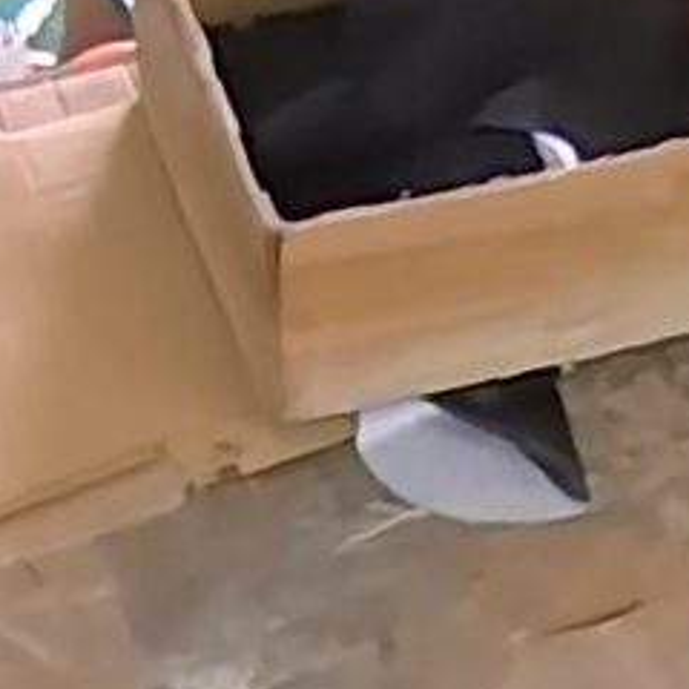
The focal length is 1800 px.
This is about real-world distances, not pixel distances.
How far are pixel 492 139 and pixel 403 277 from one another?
0.144 metres

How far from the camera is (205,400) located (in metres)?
0.882

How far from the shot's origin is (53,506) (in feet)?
2.814

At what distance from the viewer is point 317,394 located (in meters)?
0.864

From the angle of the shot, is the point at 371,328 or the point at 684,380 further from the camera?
the point at 684,380

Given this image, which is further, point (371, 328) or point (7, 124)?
point (7, 124)

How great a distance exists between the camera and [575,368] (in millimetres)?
908

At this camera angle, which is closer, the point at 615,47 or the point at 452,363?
the point at 452,363

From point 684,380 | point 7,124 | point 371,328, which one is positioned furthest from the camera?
point 7,124

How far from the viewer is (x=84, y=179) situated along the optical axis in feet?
3.208

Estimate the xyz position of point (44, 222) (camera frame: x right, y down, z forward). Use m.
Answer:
(-0.162, -0.066, 0.965)

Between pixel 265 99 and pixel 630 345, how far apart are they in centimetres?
24.2

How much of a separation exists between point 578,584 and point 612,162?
199mm

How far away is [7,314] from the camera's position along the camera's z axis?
3.039 feet

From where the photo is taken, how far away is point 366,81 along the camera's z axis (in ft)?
3.094

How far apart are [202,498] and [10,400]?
11.2 centimetres

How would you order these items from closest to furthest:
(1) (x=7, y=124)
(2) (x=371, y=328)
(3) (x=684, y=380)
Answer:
(2) (x=371, y=328) < (3) (x=684, y=380) < (1) (x=7, y=124)

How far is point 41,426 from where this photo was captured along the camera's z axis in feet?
2.894

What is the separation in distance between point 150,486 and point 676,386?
274mm

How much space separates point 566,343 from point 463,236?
0.117 m

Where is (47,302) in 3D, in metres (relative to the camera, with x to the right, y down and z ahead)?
(-0.155, -0.022, 0.929)

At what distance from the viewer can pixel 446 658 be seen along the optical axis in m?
0.823

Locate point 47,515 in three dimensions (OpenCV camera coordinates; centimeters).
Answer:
(-14.2, 8.2, 85.5)
